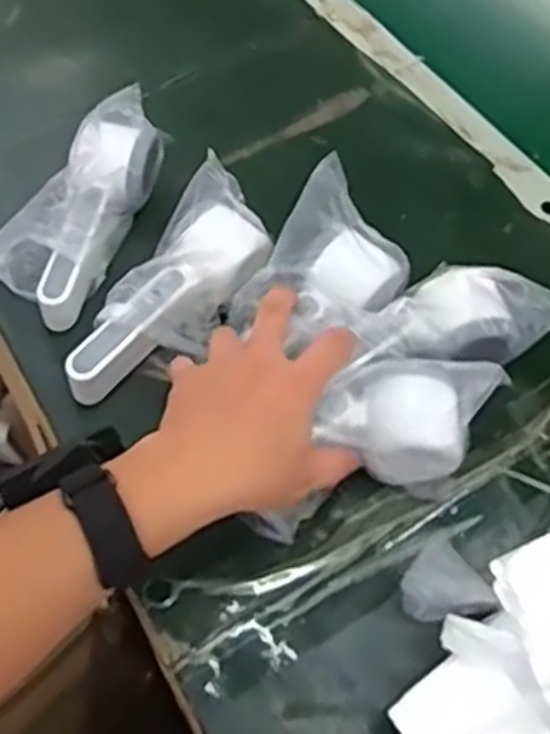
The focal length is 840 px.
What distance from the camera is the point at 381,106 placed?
0.708 meters

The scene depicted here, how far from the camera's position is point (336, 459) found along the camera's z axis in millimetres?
514

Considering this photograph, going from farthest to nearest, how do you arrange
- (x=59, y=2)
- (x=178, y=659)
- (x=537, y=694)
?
1. (x=59, y=2)
2. (x=178, y=659)
3. (x=537, y=694)

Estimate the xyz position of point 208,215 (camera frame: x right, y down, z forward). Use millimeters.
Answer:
(-46, -104, 560)

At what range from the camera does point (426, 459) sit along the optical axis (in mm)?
520

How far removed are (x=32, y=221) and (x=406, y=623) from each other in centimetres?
33.5

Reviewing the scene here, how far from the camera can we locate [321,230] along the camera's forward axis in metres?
0.563

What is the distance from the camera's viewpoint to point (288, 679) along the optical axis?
0.491 metres

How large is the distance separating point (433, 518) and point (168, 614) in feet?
0.543

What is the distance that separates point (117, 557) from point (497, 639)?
18.9cm

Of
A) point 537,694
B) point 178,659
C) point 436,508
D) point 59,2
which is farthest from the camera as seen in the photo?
point 59,2

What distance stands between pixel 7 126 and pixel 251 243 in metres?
0.272

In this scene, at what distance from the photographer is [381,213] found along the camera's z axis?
2.146 ft

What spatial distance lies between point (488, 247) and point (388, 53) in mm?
223

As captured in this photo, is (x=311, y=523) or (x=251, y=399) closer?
(x=251, y=399)

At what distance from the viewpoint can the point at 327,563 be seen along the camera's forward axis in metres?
0.519

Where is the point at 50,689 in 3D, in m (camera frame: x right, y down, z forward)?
(-0.156, 0.214, 0.608)

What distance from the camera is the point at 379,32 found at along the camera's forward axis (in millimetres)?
759

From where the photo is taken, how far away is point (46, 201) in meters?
0.548

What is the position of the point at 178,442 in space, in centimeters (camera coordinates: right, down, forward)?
(-5.1, 3.7, 44.7)

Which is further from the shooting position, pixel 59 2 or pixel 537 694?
pixel 59 2

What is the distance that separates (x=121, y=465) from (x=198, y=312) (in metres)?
0.152
